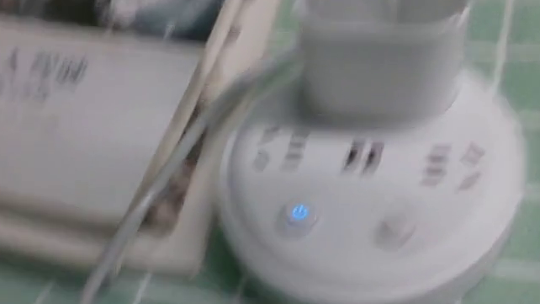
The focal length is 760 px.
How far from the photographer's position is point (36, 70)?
0.404m

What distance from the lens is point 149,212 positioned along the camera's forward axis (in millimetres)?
379

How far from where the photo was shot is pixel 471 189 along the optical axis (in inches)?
13.06

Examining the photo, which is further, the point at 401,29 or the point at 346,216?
the point at 346,216

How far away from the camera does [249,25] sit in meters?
0.439

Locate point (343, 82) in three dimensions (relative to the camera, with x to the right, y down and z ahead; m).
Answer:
(0.032, -0.031, 0.342)

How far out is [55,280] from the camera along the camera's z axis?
0.372 metres

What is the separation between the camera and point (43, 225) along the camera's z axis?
362 millimetres

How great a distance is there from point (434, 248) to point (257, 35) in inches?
6.86

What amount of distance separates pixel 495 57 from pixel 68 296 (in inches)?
9.80

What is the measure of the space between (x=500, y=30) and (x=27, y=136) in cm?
25.1

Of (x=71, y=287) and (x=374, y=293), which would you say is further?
(x=71, y=287)

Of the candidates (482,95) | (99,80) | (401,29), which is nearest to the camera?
(401,29)

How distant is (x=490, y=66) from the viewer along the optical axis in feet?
1.327

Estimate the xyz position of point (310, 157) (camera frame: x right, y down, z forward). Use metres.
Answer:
(0.019, 0.002, 0.353)

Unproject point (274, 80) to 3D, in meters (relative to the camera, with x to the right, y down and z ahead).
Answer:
(0.002, -0.038, 0.411)

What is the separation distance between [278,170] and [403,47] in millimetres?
79

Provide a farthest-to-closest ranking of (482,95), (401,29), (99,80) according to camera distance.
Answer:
(99,80), (482,95), (401,29)

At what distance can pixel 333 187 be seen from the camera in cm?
34.2

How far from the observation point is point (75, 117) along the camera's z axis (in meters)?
0.382

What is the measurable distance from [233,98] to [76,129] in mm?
83

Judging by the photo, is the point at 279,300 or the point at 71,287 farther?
the point at 71,287

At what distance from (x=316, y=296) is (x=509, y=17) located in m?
0.195
